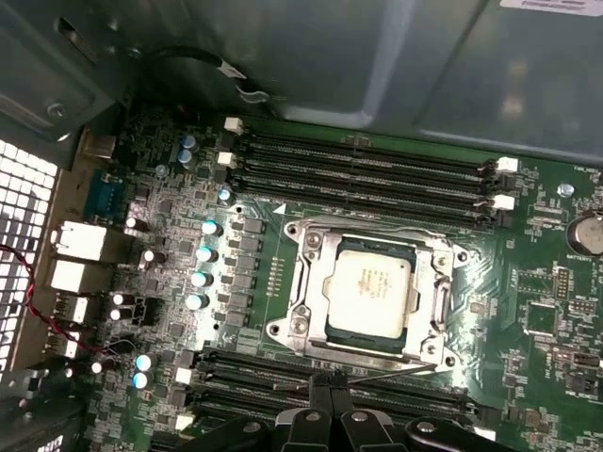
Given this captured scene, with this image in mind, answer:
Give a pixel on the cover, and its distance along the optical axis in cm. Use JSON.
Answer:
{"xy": [311, 292], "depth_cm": 19.9}

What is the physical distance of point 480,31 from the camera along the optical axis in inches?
4.98

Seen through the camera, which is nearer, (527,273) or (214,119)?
(527,273)

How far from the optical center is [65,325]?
0.194 meters

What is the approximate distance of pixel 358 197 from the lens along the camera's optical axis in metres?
0.210

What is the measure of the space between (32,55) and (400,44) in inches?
5.26

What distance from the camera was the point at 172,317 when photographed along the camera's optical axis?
0.677ft

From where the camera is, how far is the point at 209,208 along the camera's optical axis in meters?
0.214

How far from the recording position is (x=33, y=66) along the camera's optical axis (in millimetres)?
134

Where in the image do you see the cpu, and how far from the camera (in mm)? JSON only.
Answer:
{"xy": [371, 287], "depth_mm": 196}

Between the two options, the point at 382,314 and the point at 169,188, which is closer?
the point at 382,314

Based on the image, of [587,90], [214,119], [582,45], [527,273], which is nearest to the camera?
[582,45]

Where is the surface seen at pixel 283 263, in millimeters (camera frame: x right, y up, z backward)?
(-9, -18, -208)

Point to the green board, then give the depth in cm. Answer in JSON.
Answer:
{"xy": [528, 282], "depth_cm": 20.0}

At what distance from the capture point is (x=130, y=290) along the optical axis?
8.25 inches

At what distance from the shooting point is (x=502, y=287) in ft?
0.657

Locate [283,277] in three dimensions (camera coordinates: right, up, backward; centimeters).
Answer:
(-0.9, -2.5, -20.6)

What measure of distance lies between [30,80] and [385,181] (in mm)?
168

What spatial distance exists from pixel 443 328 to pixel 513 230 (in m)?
0.068

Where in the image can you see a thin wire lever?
(414, 370)

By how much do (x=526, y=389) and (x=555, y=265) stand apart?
0.068 metres
